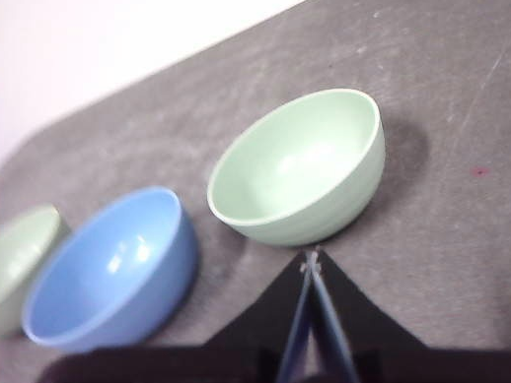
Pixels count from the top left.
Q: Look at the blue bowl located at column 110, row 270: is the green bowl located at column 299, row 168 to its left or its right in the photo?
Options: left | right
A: right
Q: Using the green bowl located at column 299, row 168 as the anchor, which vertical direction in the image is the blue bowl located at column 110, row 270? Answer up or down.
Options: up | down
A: down
